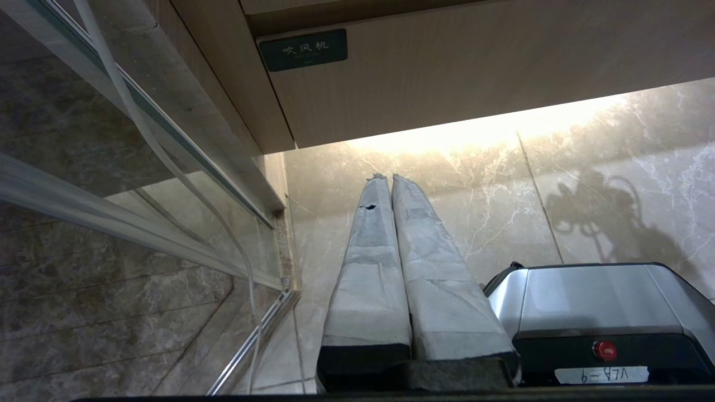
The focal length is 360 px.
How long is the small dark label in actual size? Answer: approx. 9 centimeters
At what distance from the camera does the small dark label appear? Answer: approx. 38 centimeters
